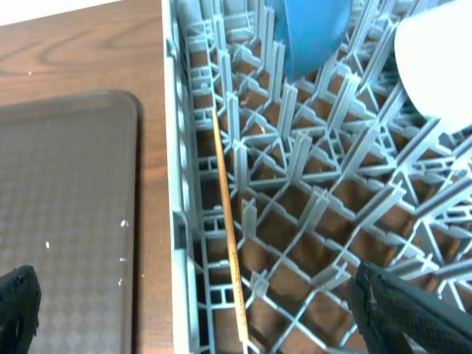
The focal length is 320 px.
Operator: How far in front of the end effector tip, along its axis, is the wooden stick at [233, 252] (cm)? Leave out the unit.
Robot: 16.5
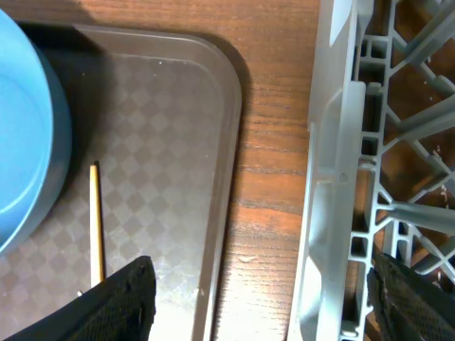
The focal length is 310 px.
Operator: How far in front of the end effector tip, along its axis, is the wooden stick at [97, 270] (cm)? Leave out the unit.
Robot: 10.2
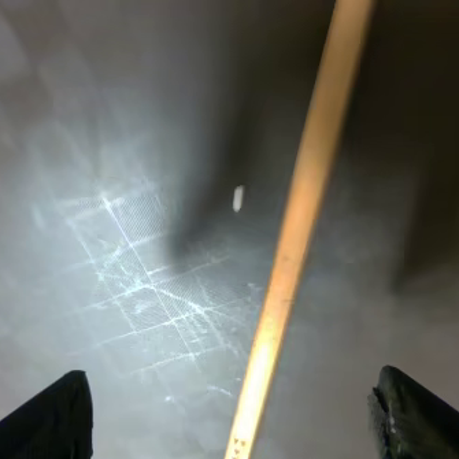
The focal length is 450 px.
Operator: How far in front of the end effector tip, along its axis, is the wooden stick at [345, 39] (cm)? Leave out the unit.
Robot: 2.9
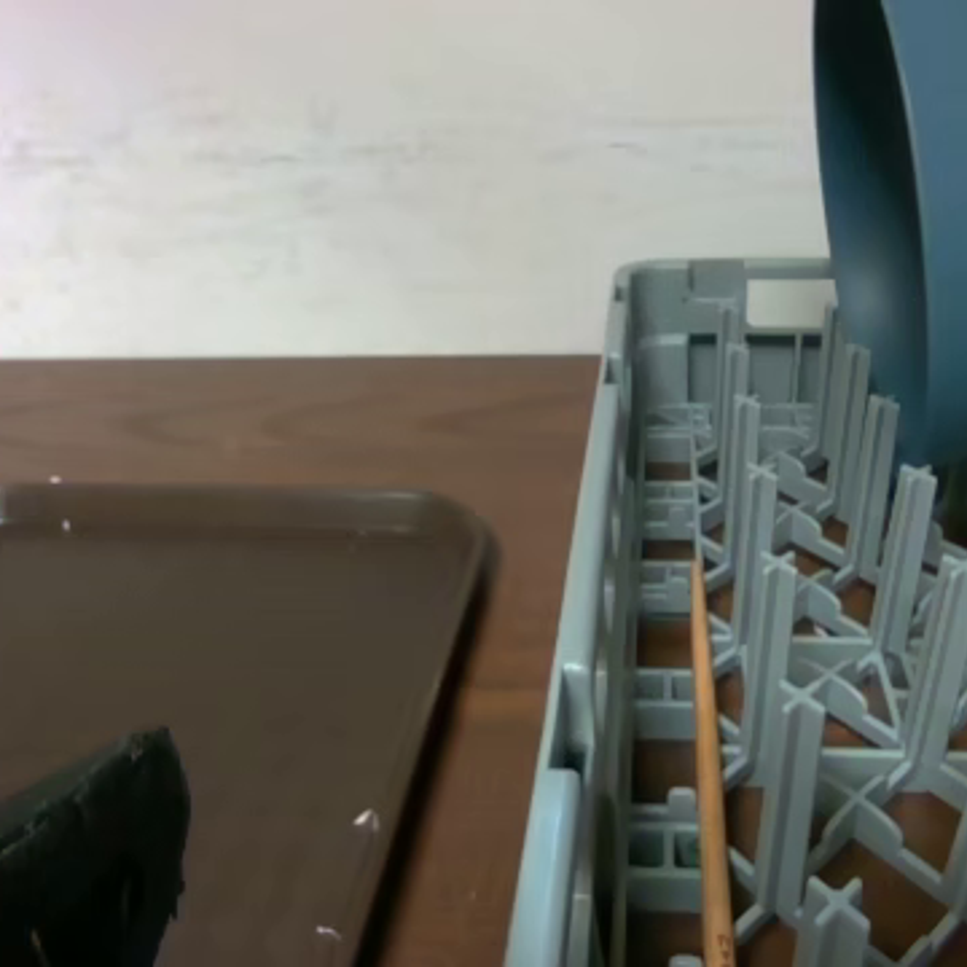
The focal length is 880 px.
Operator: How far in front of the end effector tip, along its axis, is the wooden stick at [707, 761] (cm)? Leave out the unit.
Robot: 14.4
